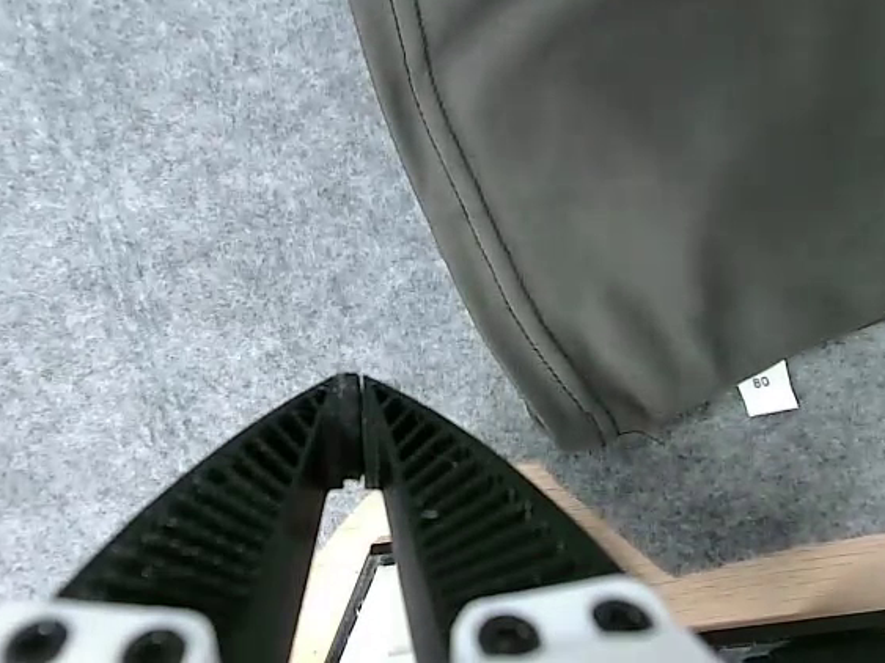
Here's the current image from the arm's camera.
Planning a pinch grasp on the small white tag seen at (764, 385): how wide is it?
Maybe 1.5 cm.

